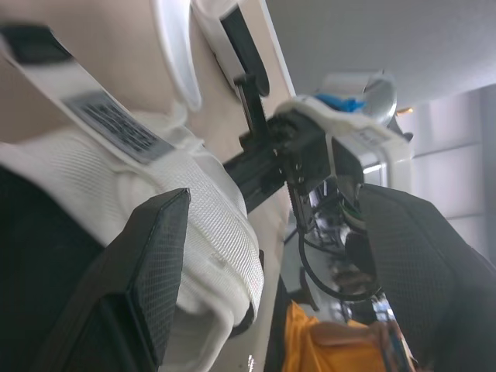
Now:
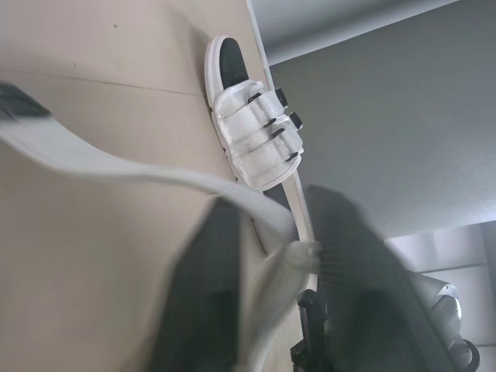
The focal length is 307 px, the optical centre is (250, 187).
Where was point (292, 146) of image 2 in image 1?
out of view
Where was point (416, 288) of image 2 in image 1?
on the gripper
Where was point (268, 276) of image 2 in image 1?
moved
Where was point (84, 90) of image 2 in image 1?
out of view
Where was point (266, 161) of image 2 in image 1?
out of view
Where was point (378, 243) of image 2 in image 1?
on the gripper
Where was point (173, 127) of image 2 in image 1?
out of view
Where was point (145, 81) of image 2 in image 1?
out of view
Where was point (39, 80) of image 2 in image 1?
out of view
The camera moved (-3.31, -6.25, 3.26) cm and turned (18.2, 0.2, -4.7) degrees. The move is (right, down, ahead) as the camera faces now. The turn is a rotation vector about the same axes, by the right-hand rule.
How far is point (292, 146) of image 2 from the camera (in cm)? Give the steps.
In image 1: out of view, so can't triangulate
Depth: about 32.1 cm
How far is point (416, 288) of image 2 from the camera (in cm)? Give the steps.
In image 1: it moves with the camera, so can't triangulate
Depth: about 6.4 cm
